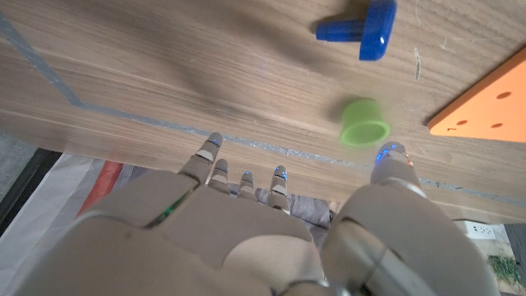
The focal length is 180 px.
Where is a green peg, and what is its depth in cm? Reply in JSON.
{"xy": [364, 122], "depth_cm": 18.8}
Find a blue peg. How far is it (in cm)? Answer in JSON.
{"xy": [362, 24], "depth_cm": 12.7}
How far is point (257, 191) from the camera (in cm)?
54.8
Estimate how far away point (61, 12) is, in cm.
15.3
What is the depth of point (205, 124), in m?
0.278
